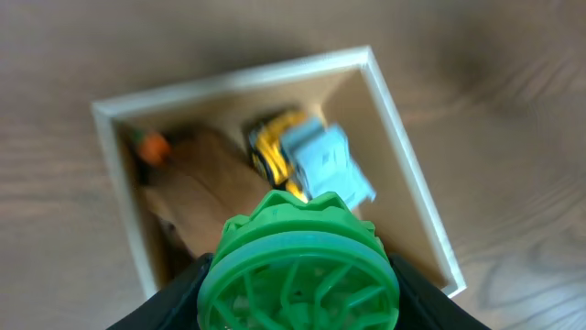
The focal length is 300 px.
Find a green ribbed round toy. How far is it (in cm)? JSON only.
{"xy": [299, 276], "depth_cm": 7.2}
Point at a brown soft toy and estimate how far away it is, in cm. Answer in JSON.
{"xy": [206, 188], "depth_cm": 18.9}
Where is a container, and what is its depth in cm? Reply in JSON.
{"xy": [330, 82], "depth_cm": 24.4}
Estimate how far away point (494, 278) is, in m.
0.344
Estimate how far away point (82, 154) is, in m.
0.246
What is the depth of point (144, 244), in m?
0.172
